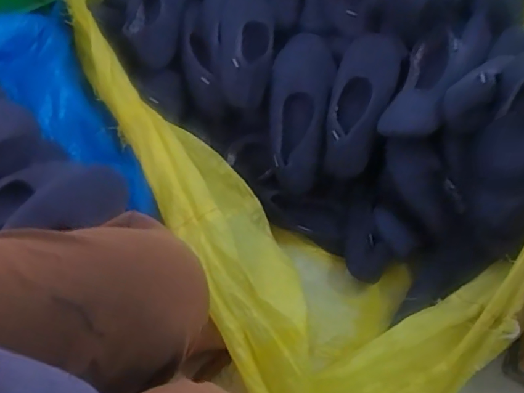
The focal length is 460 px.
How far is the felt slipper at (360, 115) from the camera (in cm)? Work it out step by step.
Opposite edges: (381, 34), (334, 177)
Real size across the line of sight: about 25.9 cm
Apparent size = sqrt((381 - 334)^2 + (177 - 34)^2) = 151 px
Distance = focal length * real size / apparent size = 460 * 25.9 / 151 = 78.9 cm
